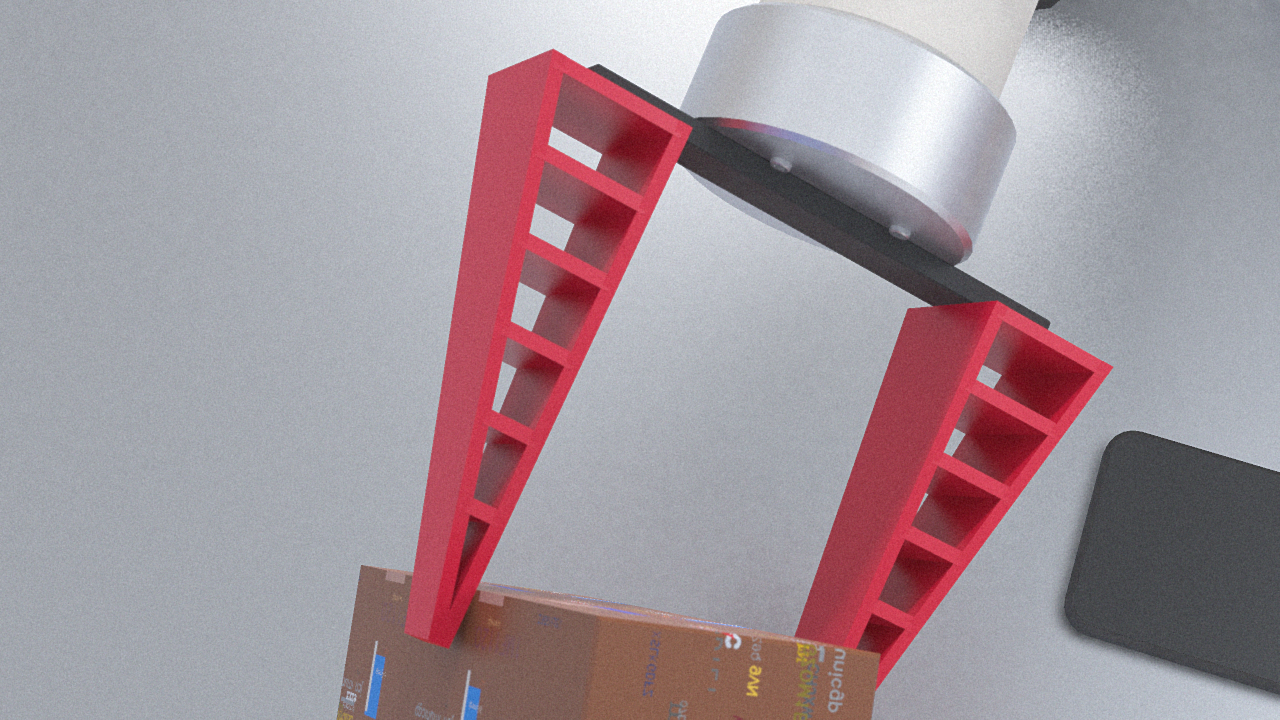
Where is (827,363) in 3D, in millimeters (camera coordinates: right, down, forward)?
(64, 1, 744)

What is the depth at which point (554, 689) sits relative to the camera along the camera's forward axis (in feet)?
1.358

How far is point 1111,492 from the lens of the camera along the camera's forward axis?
71.9 centimetres

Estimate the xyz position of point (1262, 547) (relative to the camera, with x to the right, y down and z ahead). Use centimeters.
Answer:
(20.3, 6.1, 71.2)

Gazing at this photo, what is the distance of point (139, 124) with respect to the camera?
2.547 feet

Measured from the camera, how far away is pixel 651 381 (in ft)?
2.436

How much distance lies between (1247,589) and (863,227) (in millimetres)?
273

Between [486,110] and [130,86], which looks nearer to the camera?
[486,110]

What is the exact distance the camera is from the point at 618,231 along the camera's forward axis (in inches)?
18.66

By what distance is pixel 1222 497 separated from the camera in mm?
718

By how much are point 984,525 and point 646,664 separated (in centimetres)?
13.0

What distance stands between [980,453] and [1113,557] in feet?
0.655

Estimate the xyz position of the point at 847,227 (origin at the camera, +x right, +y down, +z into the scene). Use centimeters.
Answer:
(4.8, -3.0, 50.1)

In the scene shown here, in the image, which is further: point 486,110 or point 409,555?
point 409,555

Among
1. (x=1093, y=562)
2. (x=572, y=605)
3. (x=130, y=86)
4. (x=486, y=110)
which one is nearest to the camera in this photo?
(x=572, y=605)

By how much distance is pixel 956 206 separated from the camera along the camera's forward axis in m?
0.484

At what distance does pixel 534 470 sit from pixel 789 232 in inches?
8.53

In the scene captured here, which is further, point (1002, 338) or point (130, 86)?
point (130, 86)

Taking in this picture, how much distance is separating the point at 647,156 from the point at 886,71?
0.055 meters

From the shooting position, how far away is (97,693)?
0.711 m

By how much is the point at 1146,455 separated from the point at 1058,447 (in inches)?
1.15

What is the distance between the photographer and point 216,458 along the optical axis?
2.415 feet

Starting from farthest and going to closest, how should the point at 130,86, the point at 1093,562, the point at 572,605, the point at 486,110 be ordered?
the point at 130,86 → the point at 1093,562 → the point at 486,110 → the point at 572,605
